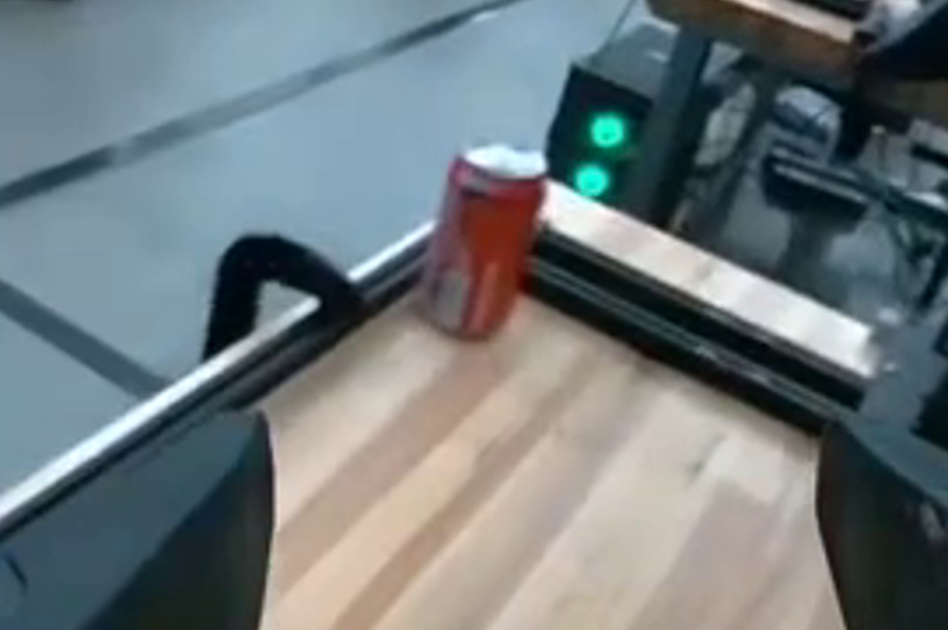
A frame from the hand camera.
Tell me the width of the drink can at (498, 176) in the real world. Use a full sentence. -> The span of the drink can at (498, 176) from edge to edge is 0.065 metres.
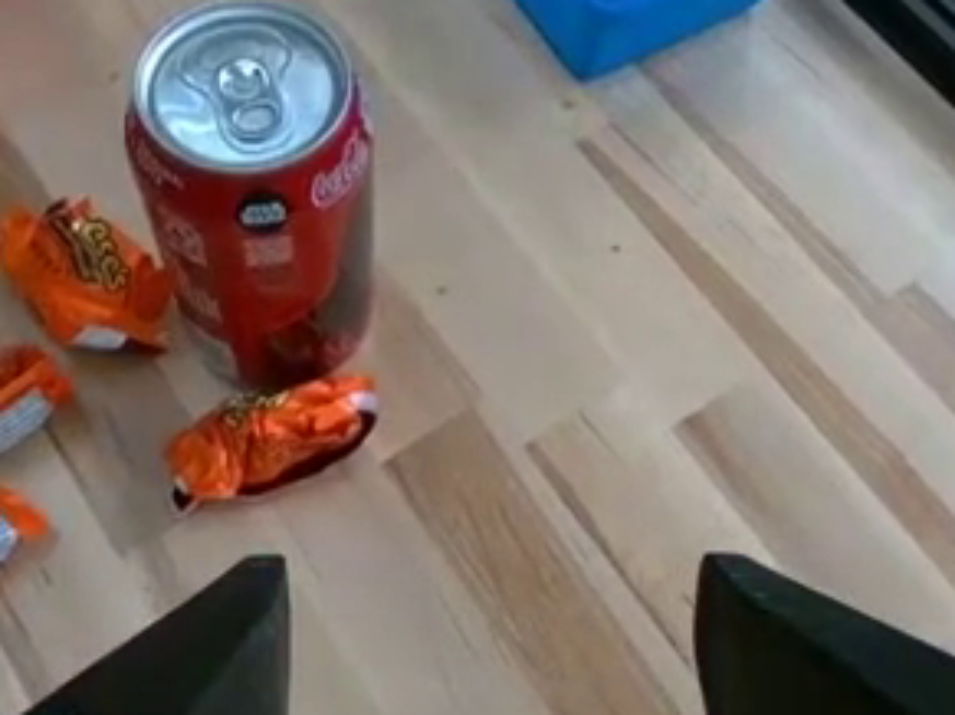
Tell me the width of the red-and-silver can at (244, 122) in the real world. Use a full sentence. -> The span of the red-and-silver can at (244, 122) from edge to edge is 0.059 metres.
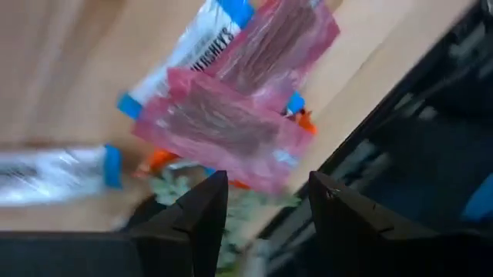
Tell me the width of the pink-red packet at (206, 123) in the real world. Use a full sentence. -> The span of the pink-red packet at (206, 123) from edge to edge is 0.051 metres.
